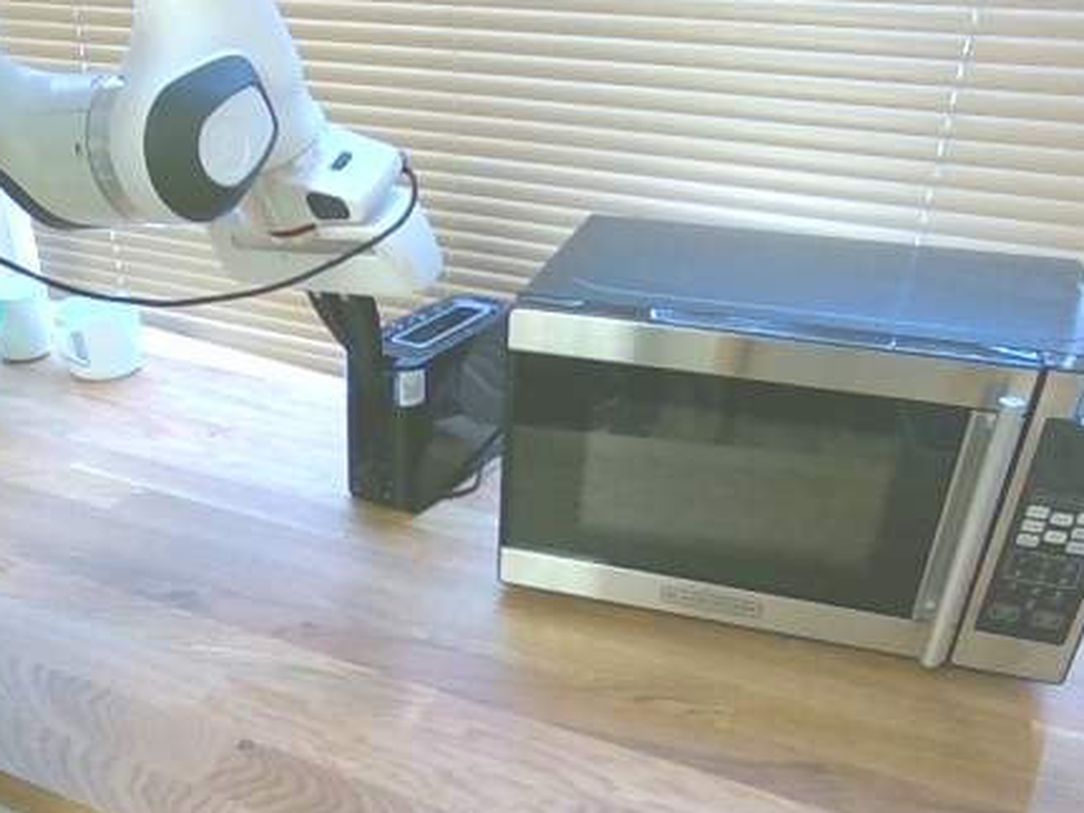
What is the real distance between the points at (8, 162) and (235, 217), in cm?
18.0
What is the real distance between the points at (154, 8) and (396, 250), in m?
0.210
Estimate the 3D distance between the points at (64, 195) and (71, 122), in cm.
4.8
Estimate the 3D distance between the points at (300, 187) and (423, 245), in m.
0.095
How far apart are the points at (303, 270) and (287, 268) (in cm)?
1.5
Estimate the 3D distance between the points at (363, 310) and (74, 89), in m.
0.267
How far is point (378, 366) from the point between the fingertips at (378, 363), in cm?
1.7
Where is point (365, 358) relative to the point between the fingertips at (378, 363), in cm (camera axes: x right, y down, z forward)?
-0.9, -0.2, -1.7
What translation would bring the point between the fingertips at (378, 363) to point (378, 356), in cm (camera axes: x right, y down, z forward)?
0.2, -0.3, -2.1
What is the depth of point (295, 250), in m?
0.761
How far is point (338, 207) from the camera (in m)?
0.680
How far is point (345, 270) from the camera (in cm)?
75.3
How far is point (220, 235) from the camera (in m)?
0.788
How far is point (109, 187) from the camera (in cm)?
60.0
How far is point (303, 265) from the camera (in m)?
0.771
